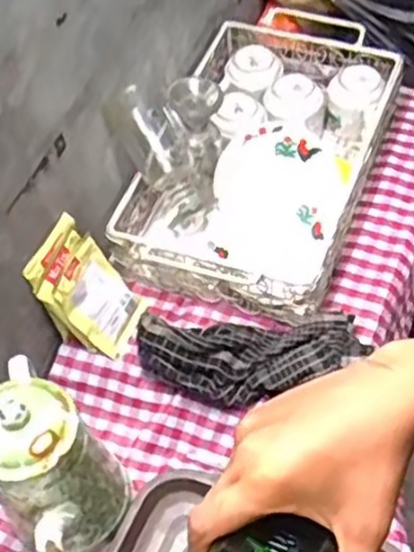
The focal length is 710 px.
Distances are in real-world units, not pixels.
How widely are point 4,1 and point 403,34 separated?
0.64m

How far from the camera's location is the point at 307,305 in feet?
2.63

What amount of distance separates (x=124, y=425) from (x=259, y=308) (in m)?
0.21

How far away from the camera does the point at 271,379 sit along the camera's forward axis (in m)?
0.76

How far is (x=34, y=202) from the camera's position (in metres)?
0.76

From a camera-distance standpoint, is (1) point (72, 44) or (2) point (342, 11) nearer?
(1) point (72, 44)

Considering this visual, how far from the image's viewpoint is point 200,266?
0.81m

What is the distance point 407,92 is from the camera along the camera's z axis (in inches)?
41.47

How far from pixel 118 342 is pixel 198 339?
4.49 inches

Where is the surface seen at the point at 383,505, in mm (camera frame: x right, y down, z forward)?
(89, 115, 336)

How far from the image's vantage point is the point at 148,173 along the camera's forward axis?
2.811ft

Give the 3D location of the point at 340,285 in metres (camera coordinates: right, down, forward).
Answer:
(0.164, 0.015, 0.869)

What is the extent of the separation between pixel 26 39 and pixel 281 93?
1.303 ft

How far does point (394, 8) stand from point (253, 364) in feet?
1.89

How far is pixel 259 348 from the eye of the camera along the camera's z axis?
0.79 m

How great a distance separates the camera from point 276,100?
99.0cm

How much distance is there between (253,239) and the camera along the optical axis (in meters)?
0.87

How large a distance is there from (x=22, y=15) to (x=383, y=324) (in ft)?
1.59

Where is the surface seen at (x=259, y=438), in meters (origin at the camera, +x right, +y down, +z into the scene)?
(0.026, 0.082, 0.347)
